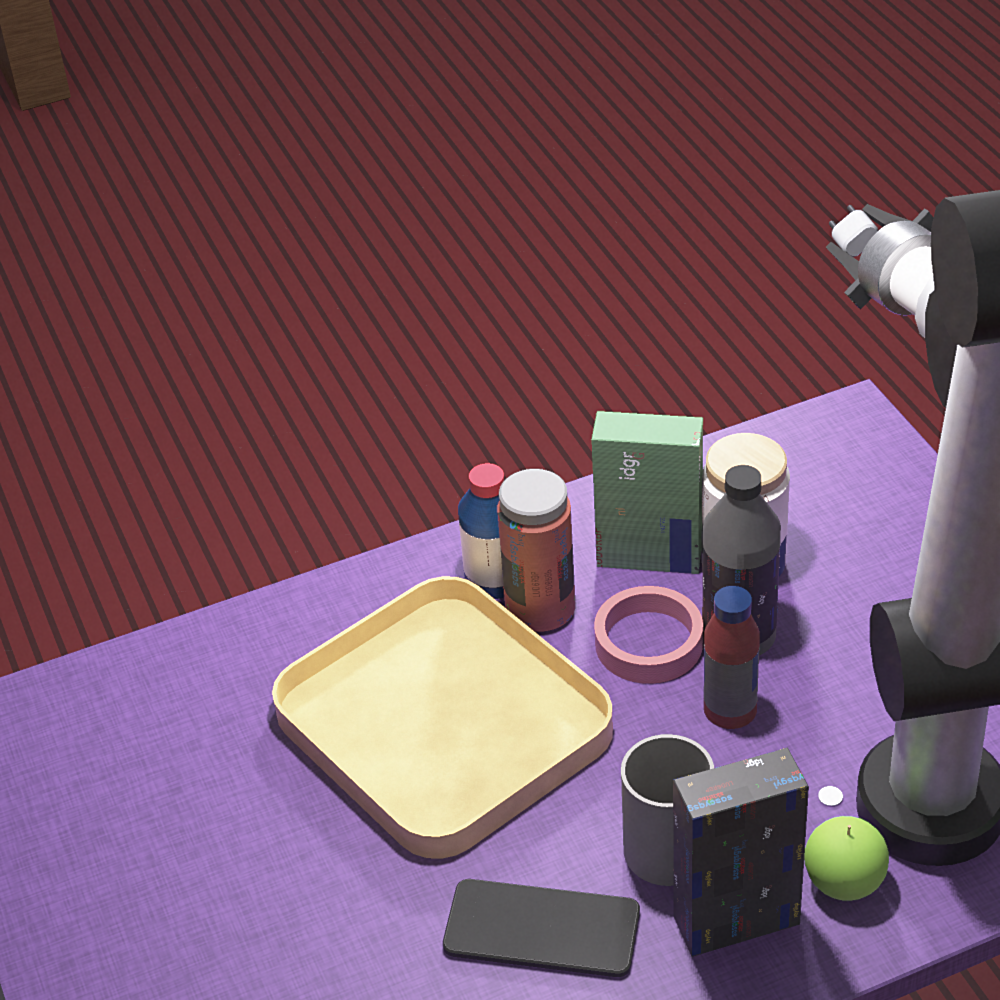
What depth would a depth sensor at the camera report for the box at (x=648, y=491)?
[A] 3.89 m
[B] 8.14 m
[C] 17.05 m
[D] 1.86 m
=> D
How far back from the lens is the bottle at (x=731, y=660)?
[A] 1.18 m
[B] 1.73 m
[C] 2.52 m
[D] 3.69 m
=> B
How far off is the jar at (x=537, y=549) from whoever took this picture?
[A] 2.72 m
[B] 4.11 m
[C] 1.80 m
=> C
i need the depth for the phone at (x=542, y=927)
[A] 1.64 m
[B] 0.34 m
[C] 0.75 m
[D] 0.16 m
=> A
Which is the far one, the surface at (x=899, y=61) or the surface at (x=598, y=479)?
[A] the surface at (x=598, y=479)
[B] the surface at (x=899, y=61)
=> B
